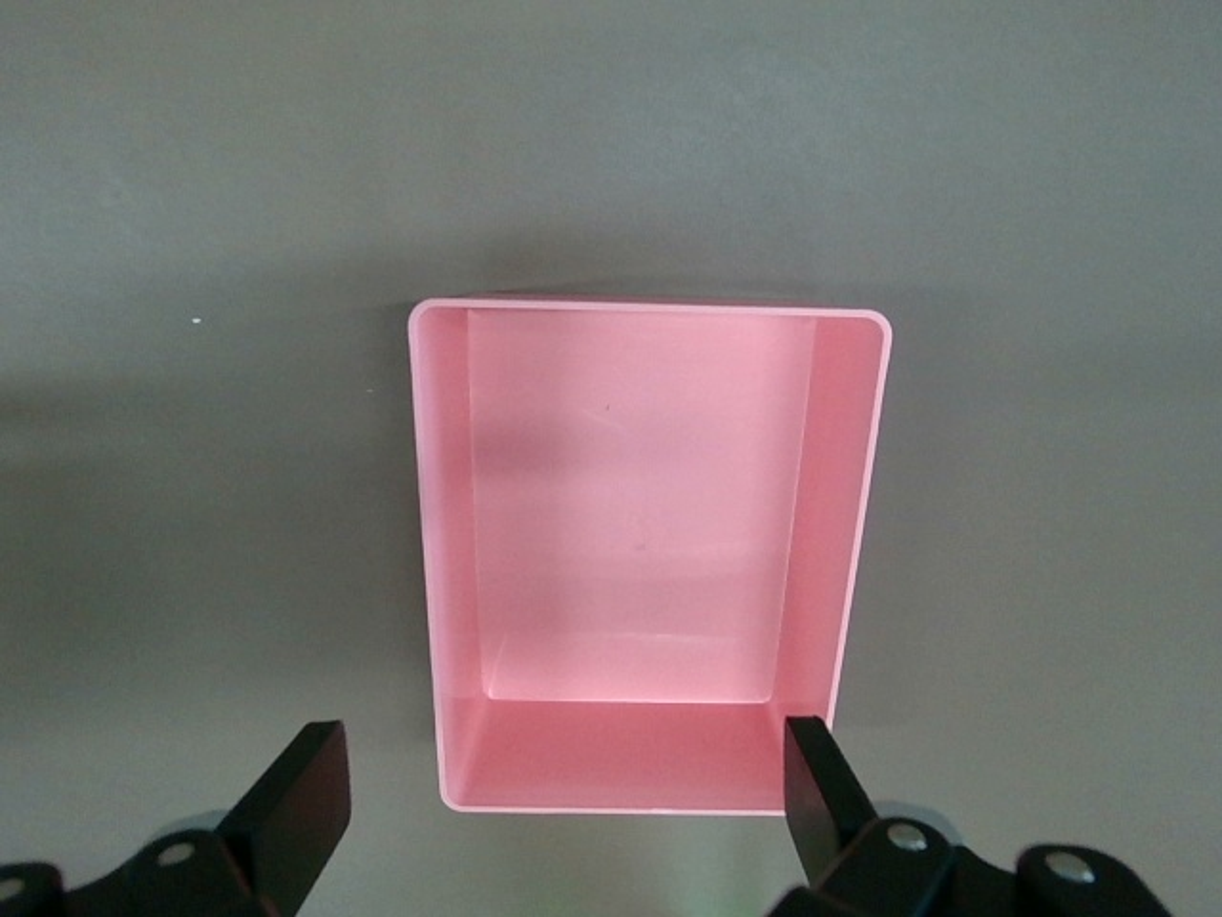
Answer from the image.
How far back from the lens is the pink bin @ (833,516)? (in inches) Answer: 17 inches
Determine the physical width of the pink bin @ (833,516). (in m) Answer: 0.24 meters
